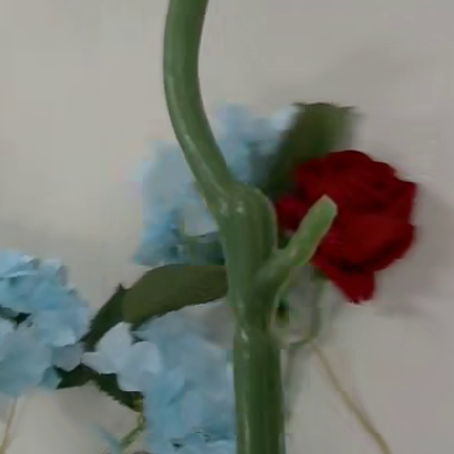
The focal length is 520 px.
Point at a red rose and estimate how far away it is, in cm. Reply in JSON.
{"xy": [372, 220], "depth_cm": 28.8}
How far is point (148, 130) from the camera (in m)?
0.473
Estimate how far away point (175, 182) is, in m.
0.331
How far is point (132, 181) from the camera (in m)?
0.489
